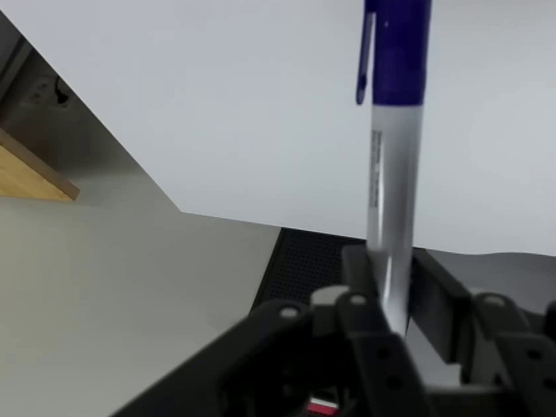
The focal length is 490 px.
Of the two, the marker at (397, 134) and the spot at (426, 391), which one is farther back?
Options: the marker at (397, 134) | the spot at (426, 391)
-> the marker at (397, 134)
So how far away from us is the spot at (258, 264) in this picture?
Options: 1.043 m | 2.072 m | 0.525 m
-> 1.043 m
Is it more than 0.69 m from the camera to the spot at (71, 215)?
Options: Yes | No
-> Yes
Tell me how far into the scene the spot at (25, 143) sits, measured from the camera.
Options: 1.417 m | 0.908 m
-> 1.417 m
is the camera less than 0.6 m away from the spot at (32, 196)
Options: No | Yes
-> No
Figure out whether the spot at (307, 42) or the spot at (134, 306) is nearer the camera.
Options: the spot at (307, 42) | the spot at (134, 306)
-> the spot at (307, 42)
